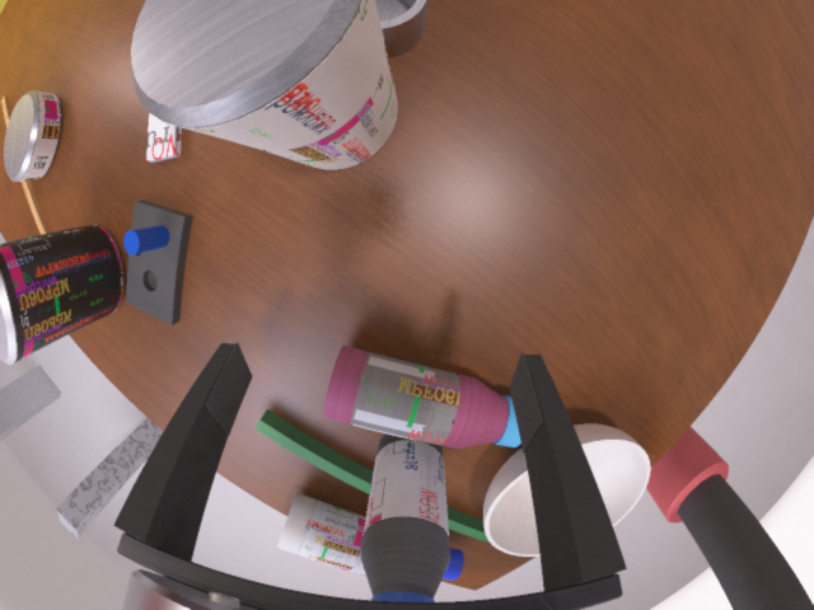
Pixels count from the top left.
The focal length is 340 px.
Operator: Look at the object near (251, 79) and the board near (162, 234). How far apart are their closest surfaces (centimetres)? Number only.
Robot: 8
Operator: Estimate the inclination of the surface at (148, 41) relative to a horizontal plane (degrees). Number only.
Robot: 0
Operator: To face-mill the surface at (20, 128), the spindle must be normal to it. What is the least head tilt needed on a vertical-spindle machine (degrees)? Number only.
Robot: 0
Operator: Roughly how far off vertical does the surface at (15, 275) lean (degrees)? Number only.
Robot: 0
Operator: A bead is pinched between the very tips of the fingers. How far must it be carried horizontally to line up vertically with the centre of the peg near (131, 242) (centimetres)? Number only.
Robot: 16
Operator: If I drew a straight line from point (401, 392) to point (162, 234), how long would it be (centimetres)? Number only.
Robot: 17
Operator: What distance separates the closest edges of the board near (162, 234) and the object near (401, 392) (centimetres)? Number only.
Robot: 12
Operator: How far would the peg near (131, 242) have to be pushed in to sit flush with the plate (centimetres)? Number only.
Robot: 3
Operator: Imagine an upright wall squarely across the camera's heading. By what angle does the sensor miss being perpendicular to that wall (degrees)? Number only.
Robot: 17
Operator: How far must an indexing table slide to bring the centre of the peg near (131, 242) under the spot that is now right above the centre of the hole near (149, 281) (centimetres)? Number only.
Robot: 3
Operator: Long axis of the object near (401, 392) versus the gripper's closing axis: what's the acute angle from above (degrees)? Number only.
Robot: 13
